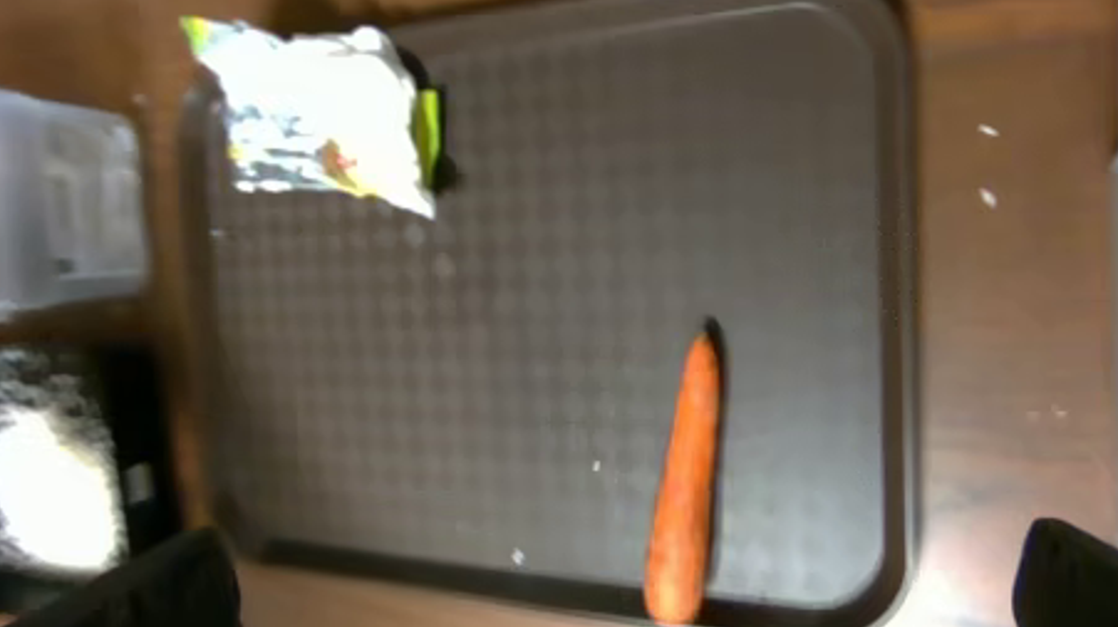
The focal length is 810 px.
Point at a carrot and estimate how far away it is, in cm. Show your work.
Location: (677, 548)
Edges: (668, 626), (709, 339)
Size in pixels = √((709 − 668)² + (626 − 339)²) = 290 px
True size ≈ 13.2 cm
Depth = focal length × true size ÷ size in pixels = 810 × 13.2 ÷ 290 = 36.9 cm
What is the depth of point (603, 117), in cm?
38.5
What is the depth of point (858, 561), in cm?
35.5
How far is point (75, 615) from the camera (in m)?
0.070
